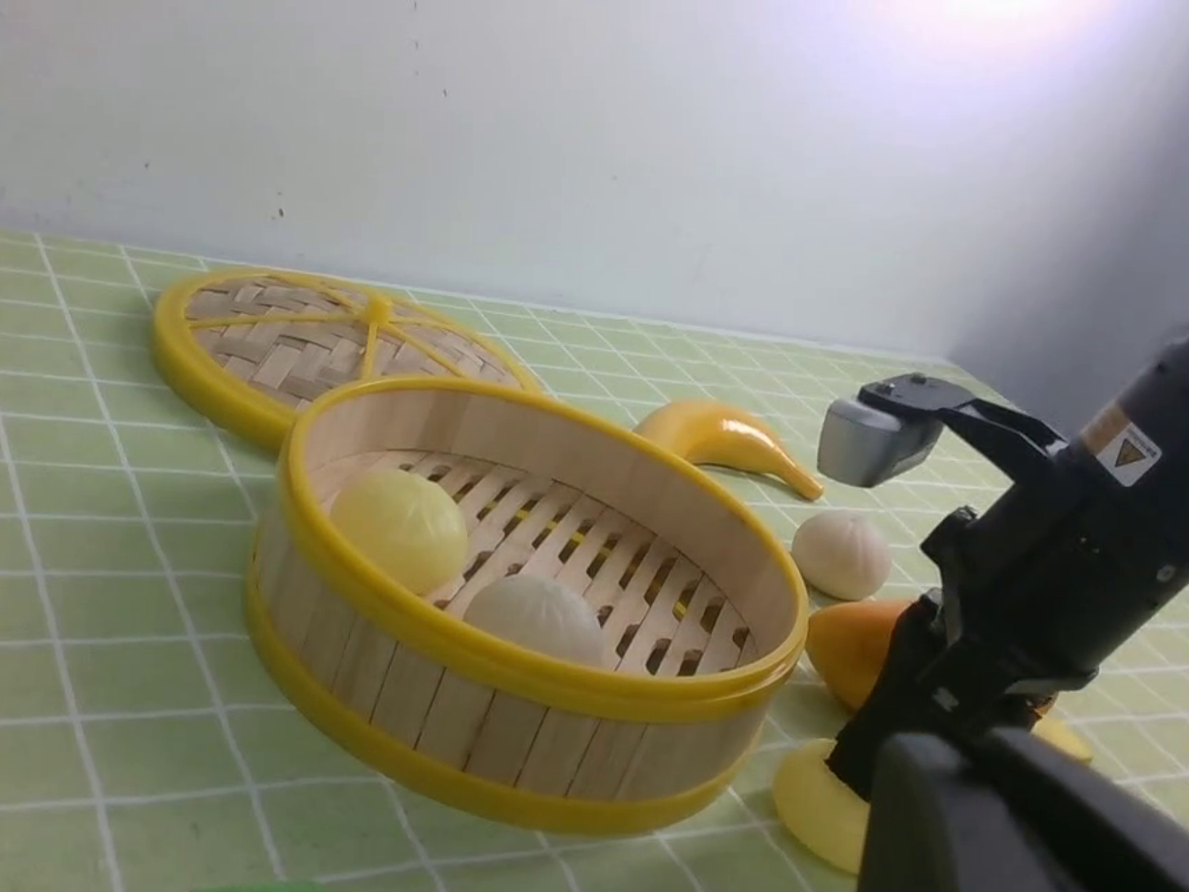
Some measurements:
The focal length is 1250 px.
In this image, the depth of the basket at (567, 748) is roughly 41.9 cm.
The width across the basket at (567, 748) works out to 19.4 cm.
